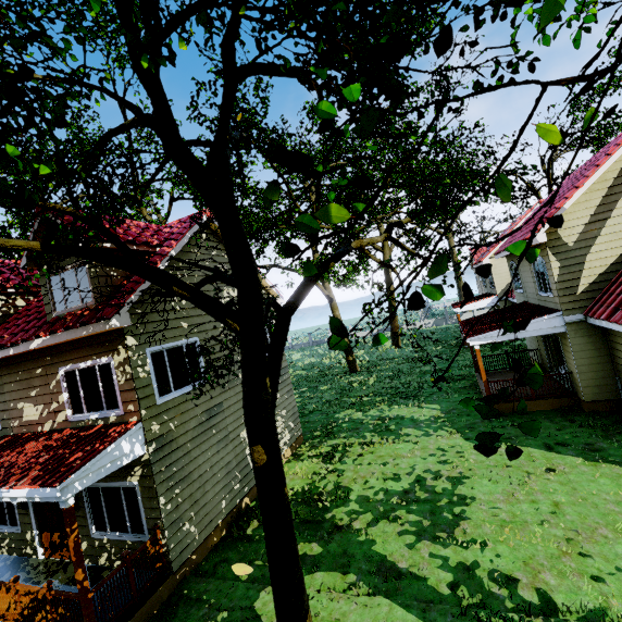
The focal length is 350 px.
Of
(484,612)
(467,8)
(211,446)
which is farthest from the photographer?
(211,446)

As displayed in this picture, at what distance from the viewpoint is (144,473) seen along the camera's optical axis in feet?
26.4

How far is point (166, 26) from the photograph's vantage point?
14.5ft

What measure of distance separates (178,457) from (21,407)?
4.90m

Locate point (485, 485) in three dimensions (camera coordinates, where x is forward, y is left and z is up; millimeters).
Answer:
(9566, -4600, -4616)

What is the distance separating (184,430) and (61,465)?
2.80m

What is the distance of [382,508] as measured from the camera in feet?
31.1

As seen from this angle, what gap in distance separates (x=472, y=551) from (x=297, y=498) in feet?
16.8

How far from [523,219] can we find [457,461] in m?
21.3

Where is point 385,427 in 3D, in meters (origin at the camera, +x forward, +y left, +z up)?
(15.00, -3.10, -4.92)

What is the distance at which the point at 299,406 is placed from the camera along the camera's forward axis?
21.1m

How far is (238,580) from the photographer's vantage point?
311 inches

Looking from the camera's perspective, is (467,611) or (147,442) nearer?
(467,611)

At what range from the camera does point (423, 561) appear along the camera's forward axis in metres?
7.41

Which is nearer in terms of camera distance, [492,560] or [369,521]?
[492,560]

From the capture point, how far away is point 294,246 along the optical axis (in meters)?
2.15

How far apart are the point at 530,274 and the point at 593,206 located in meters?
4.15

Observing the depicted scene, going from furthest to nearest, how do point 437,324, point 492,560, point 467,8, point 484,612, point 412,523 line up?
point 437,324 → point 412,523 → point 492,560 → point 484,612 → point 467,8

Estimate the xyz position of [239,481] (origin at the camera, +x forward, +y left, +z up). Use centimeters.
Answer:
(1081, 223, -524)

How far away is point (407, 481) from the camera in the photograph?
10.5m

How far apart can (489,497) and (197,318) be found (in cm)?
919

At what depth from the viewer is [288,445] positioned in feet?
46.2

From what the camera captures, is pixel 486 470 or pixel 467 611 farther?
pixel 486 470
